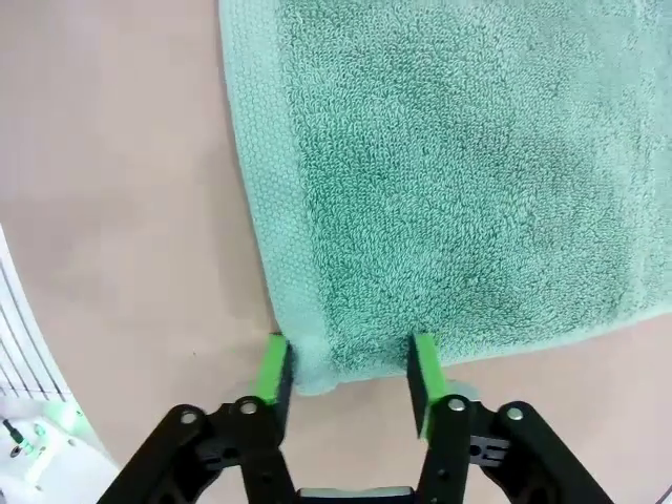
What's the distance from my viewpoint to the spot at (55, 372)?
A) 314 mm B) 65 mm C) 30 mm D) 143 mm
A
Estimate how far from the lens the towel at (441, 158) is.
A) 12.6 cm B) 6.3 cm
A
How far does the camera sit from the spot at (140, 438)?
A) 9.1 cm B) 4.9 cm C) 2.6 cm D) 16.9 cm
D
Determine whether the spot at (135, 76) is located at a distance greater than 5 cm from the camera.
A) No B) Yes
B
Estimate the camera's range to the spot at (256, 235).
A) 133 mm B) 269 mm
A
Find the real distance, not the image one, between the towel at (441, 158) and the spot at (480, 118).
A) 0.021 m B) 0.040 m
A
